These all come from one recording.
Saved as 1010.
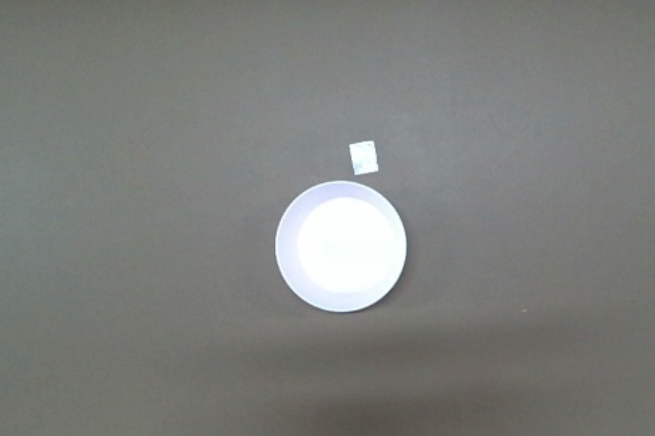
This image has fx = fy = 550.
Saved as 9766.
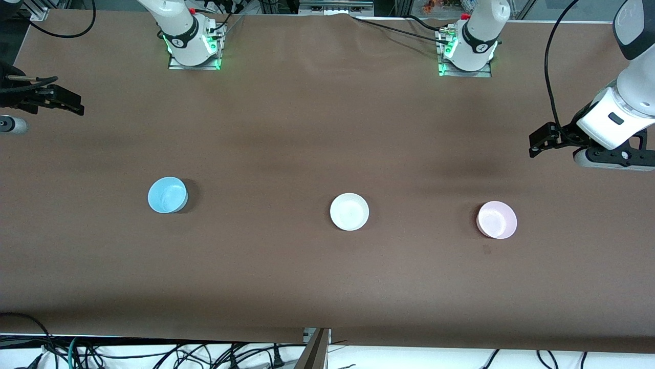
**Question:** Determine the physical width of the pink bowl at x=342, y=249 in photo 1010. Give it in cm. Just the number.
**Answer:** 12.6

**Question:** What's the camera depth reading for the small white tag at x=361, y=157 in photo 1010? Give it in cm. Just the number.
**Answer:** 53.6

